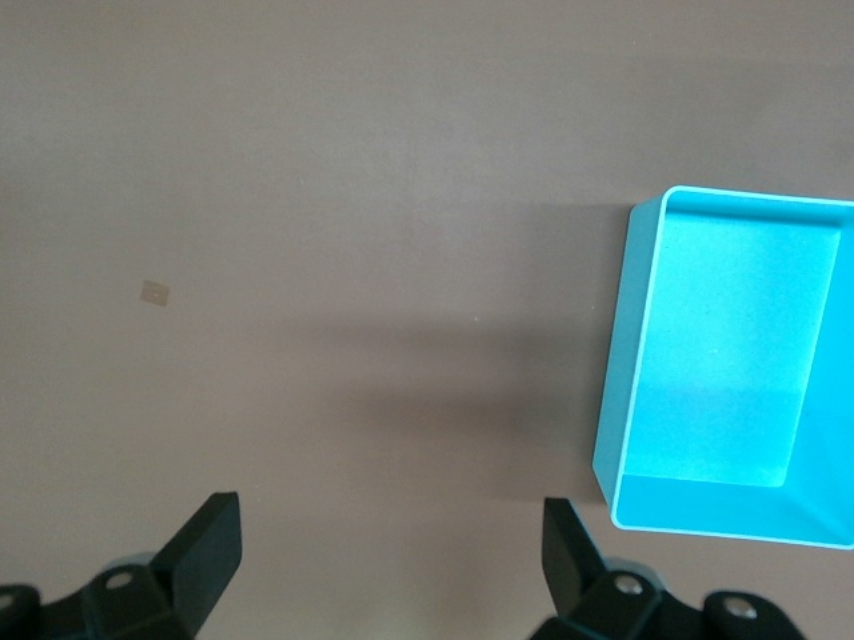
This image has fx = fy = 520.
### Tell me the sideways distance I'd have to cover to line up with the bin at (610, 402). No need to be exact.
Estimate: 8 inches right.

### From the tips of the fingers, how far forward along the approach axis is the bin at (610, 402)? No need to be exact.
Roughly 14 inches.

